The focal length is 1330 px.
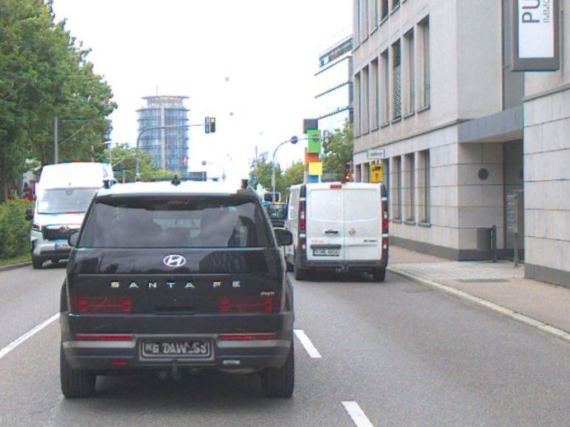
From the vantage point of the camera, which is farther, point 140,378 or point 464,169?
point 464,169

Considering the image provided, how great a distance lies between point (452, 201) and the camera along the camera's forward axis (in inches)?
1331

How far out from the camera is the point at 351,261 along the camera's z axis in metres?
26.5

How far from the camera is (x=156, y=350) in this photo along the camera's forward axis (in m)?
9.61

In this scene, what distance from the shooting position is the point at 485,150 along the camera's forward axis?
108ft

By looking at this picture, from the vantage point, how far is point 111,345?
962cm

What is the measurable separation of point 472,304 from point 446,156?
45.9 ft

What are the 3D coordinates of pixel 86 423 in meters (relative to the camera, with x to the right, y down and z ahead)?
(-1.43, 1.45, 9.53)

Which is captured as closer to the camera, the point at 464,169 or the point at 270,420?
the point at 270,420

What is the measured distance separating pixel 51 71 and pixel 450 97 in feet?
144

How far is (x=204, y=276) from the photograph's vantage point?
378 inches

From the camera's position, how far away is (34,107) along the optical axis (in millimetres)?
74110

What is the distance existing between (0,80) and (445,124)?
134ft

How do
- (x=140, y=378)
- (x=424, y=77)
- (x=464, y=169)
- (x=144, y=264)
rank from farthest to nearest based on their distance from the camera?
1. (x=424, y=77)
2. (x=464, y=169)
3. (x=140, y=378)
4. (x=144, y=264)

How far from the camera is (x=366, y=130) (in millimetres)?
52528

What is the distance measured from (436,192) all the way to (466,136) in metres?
4.42

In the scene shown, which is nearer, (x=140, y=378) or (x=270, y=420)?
(x=270, y=420)

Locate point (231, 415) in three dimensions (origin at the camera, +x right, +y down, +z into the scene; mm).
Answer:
(-395, 1433, 9912)

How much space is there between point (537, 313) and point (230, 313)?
9.58m

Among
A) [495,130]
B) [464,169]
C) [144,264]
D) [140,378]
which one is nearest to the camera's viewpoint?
[144,264]

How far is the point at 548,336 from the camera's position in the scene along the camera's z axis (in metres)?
16.0

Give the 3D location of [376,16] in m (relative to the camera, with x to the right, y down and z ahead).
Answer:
(3.36, -7.02, 49.81)

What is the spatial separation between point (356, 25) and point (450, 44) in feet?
71.4
